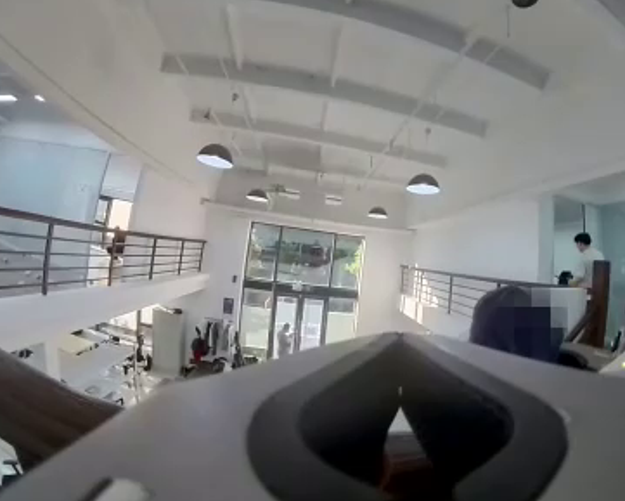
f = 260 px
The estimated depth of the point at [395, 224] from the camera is 18.2 feet.
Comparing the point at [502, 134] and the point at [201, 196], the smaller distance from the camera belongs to the point at [502, 134].
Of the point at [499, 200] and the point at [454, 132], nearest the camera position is the point at [499, 200].
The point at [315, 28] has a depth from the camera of 6.6 feet.
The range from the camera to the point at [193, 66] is 9.1 feet.
